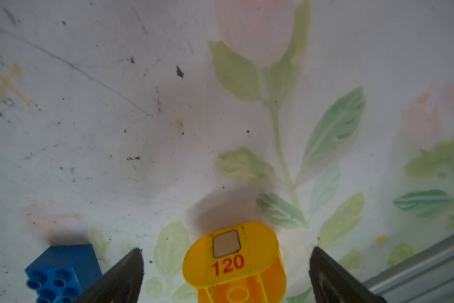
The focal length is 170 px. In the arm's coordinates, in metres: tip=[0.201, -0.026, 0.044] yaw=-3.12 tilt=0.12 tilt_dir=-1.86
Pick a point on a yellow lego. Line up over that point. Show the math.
Yellow lego: at (233, 269)
Spot straight below the gripper: (225, 212)
Error right in the picture: about 0.004 m
Error up in the picture: about -0.010 m
Picture right, in the arm's axes = (cos(yaw), sin(yaw)) = (cos(-3.12), sin(-3.12)) = (-1.000, -0.022)
Picture up, in the arm's axes = (-sin(yaw), cos(yaw)) = (0.022, -1.000)
Move = error right * picture right + error up * picture up = 0.004 * (-1.000, -0.022) + (-0.010) * (0.022, -1.000) = (-0.004, 0.010) m
Target = tip + move = (0.201, -0.026) + (-0.004, 0.010) = (0.197, -0.016) m
Distance to move = sqrt((-0.004)^2 + 0.010^2) = 0.011 m
Lined up to begin with (within 0.02 m)? 0.011 < 0.02, so yes
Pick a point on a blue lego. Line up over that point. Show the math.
Blue lego: at (65, 270)
Spot straight below the gripper: (225, 212)
Error right in the picture: about -0.111 m
Error up in the picture: about -0.028 m
Picture right, in the arm's axes = (cos(yaw), sin(yaw)) = (cos(-3.12), sin(-3.12)) = (-1.000, -0.022)
Picture up, in the arm's axes = (-sin(yaw), cos(yaw)) = (0.022, -1.000)
Move = error right * picture right + error up * picture up = -0.111 * (-1.000, -0.022) + (-0.028) * (0.022, -1.000) = (0.110, 0.030) m
Target = tip + move = (0.201, -0.026) + (0.110, 0.030) = (0.311, 0.004) m
Distance to move = sqrt(0.110^2 + 0.030^2) = 0.114 m
Lined up to begin with (within 0.02 m)? 0.114 >= 0.02, so no
